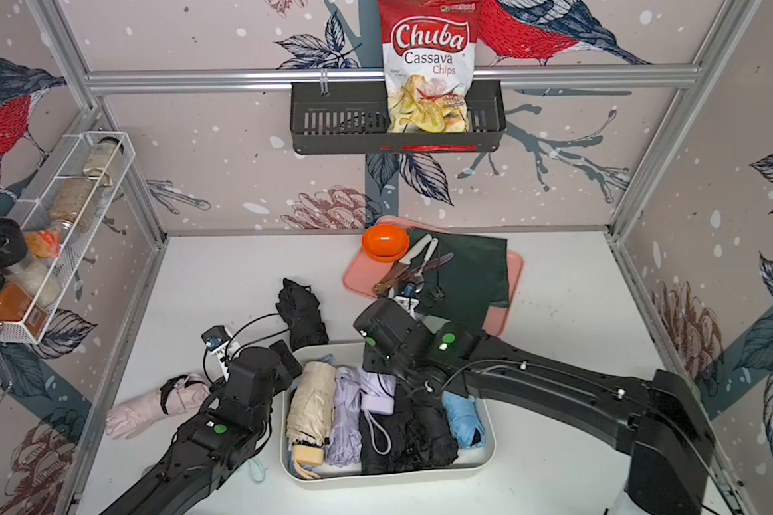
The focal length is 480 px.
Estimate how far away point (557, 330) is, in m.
1.05
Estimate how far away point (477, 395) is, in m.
0.57
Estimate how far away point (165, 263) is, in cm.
117.6
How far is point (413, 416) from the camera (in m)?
0.86
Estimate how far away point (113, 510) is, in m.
0.48
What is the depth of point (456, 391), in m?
0.57
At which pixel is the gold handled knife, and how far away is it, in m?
(399, 268), 1.156 m
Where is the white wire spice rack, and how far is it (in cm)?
(61, 220), 76.2 cm
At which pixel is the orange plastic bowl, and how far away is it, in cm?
(383, 242), 114.3 cm
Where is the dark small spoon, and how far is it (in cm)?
(437, 294), 108.0 cm
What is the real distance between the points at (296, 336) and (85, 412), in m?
0.45
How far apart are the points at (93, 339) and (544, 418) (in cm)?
90.3
